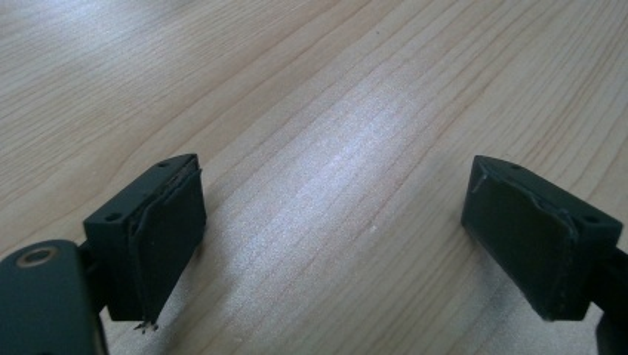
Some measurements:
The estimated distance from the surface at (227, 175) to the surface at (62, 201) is 5 cm.
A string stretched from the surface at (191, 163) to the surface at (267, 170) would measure 4 cm.
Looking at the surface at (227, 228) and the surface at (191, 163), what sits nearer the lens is the surface at (191, 163).
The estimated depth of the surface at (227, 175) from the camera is 11 cm.
